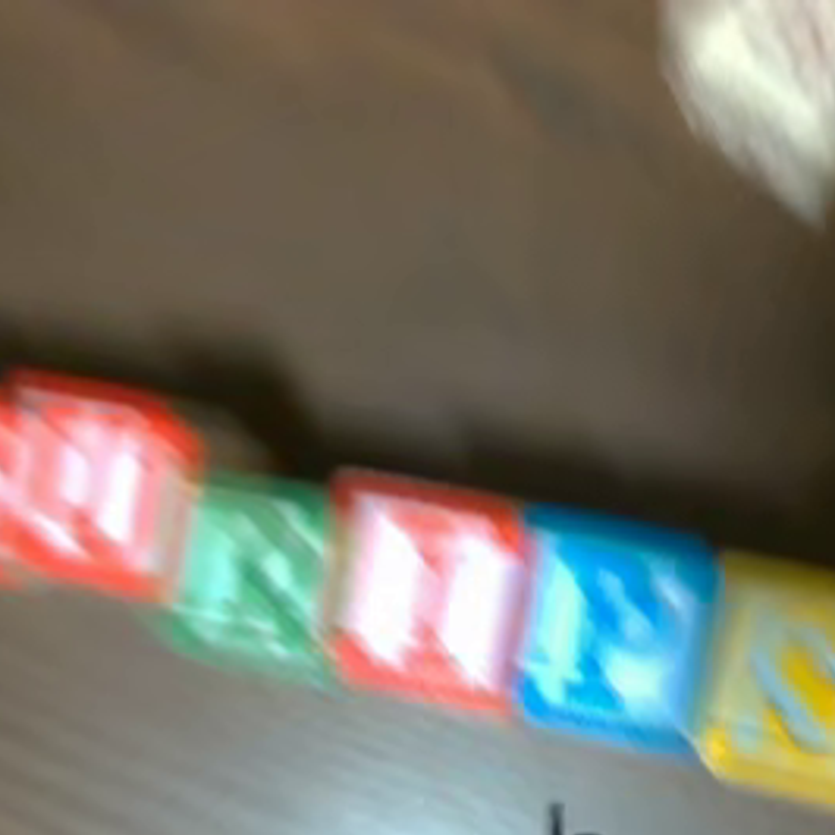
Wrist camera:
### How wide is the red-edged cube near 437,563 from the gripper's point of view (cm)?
2.9 cm

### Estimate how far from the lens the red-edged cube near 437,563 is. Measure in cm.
15.9 cm

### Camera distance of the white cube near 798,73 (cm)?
14.8 cm

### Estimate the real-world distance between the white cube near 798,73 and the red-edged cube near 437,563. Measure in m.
0.090 m

